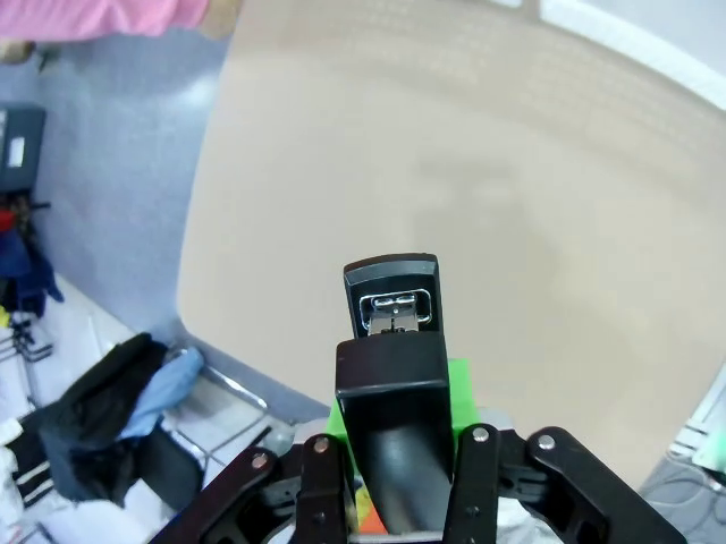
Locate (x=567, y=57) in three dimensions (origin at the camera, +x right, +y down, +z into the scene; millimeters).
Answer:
(174, -188, 286)

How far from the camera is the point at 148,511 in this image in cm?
187.8

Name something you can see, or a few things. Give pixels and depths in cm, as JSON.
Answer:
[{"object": "black stapler", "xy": [391, 304], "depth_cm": 13.3}]

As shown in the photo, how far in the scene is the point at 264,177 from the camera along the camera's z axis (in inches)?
15.74

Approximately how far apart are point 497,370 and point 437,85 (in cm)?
26.6

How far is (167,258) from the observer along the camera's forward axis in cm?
166.1

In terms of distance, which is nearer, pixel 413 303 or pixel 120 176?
pixel 413 303

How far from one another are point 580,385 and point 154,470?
1667 mm

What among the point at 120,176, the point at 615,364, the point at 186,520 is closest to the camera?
the point at 186,520

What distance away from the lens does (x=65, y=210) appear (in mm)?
1879

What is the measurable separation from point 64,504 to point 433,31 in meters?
4.02

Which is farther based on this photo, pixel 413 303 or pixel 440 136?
pixel 440 136

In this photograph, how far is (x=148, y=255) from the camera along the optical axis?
170.1cm

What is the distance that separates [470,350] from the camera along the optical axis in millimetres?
375

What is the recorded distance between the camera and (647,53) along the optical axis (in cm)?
25.7

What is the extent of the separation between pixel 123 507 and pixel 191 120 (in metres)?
1.69

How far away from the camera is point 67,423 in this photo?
3.909ft

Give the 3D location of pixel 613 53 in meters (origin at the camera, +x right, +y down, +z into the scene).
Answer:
(0.214, -0.193, 0.271)
